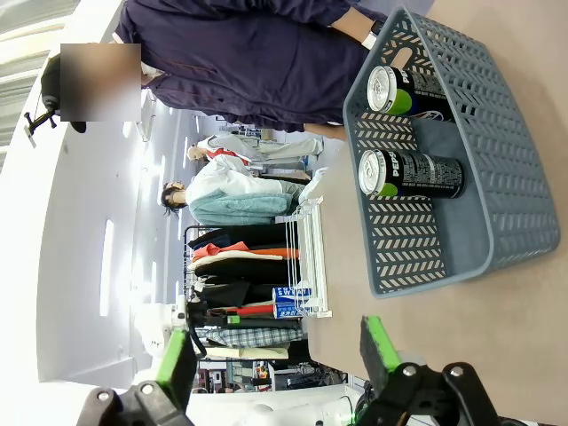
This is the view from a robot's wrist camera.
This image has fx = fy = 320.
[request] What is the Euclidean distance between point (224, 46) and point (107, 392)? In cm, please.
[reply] 78.1 cm
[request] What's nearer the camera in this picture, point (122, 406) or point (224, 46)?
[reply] point (122, 406)
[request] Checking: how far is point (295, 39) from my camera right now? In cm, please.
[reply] 69.0 cm
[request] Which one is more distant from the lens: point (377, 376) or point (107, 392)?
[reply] point (377, 376)
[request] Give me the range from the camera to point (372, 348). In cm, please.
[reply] 11.6 cm
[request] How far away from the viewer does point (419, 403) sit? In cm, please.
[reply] 8.6 cm
